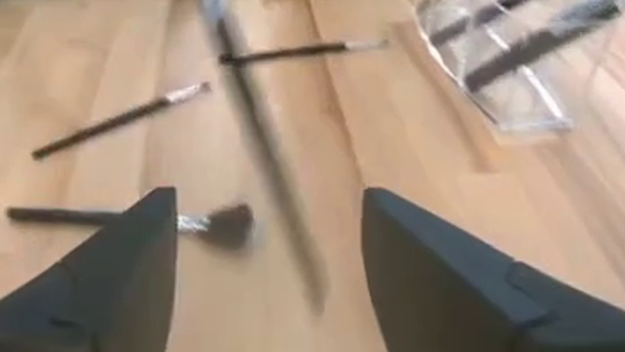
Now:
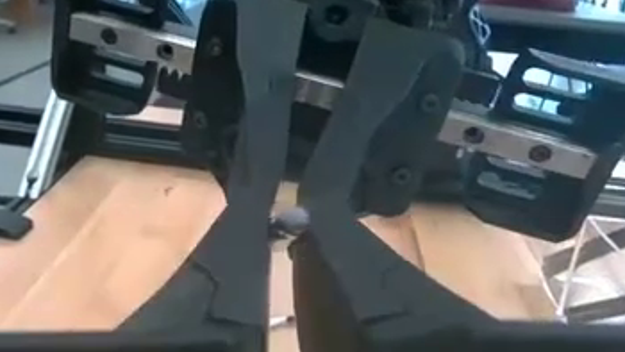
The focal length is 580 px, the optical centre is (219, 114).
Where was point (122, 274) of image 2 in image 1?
[54, 82]
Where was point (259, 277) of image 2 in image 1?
on the gripper
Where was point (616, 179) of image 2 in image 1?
out of view
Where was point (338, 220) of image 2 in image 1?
on the gripper
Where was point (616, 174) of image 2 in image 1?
out of view
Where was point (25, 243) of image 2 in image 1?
out of view
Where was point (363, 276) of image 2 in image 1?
on the gripper
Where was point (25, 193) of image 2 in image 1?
out of view
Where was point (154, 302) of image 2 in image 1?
on the gripper
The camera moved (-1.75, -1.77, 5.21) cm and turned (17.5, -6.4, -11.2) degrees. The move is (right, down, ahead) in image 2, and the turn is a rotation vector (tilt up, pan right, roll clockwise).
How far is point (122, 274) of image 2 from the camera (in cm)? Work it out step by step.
Match in image 1: (54, 82)
Lens distortion: small
Without the rotation = (54, 82) rotated by (-17.5, 6.4, 11.2) degrees = (111, 234)
Parallax in y = 234 − 274 = -40 px
Pixels from centre = 234 − 114 = 120 px
Depth = (focal length × move down − pixels from centre × move ahead) ÷ parallax = (580 × (-1.77) − 120 × 5.21) ÷ (-40) = (-1026.6 − 625.2) ÷ (-40) = -1651.8 ÷ (-40) = 41.3 cm
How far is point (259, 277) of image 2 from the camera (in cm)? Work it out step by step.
Match in image 1: it moves with the camera, so can't triangulate
Depth ≈ 7.0 cm
